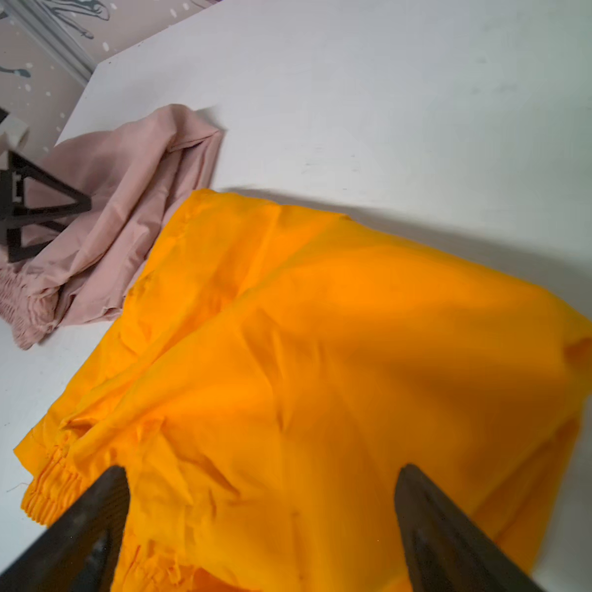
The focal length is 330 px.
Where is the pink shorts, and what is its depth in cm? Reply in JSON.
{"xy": [124, 205], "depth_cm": 32.6}
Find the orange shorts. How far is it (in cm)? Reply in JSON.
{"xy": [328, 333], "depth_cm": 16.3}
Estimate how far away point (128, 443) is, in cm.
19.8
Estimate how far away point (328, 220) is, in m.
0.201
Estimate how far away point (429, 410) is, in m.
0.134
